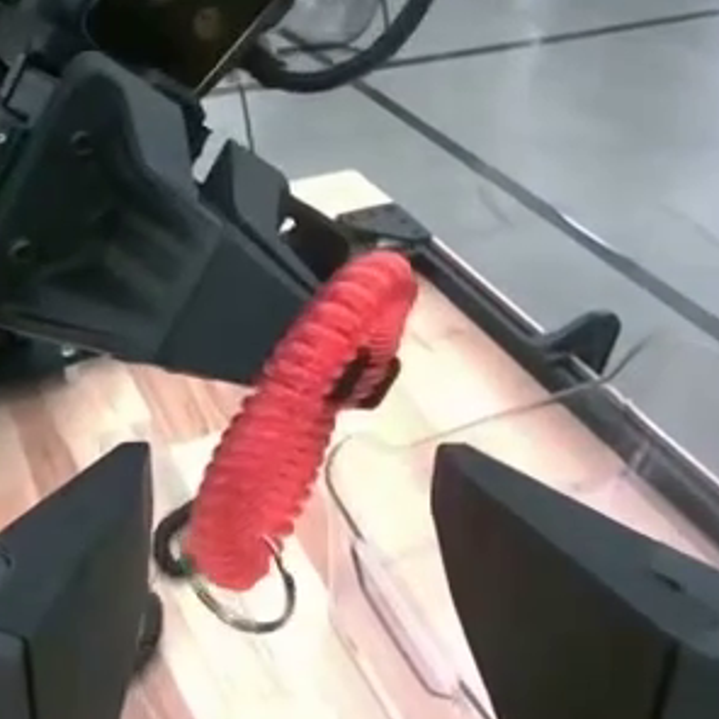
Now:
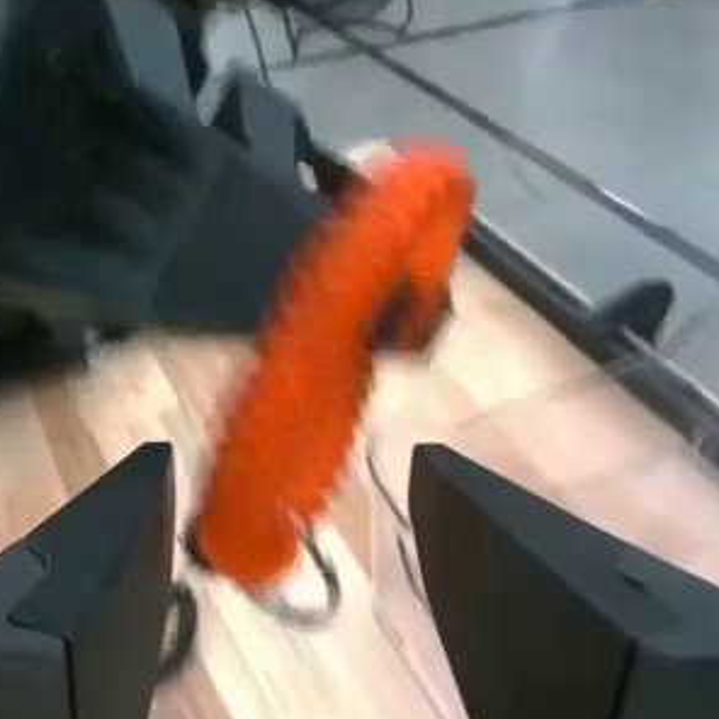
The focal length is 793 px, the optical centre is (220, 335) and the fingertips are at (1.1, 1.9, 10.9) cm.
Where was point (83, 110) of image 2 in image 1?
[100, 181]
